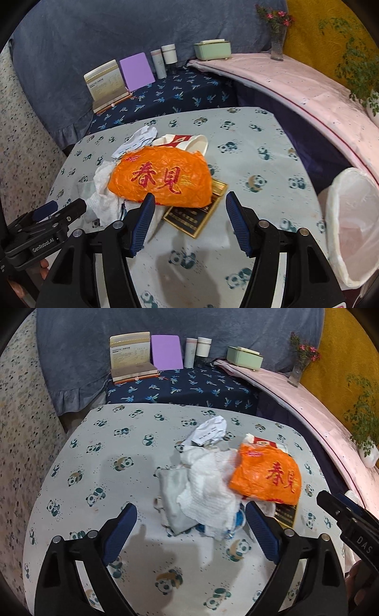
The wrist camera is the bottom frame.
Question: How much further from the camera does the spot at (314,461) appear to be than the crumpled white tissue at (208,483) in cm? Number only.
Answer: 13.6

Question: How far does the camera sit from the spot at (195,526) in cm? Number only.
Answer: 18.2

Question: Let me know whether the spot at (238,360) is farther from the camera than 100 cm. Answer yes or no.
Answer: no

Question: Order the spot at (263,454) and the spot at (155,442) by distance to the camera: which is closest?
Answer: spot at (263,454)

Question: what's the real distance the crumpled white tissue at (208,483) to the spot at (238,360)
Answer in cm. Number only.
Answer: 79.6

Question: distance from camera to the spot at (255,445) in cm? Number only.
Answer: 19.6

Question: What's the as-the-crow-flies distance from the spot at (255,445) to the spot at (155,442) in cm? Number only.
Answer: 18.4

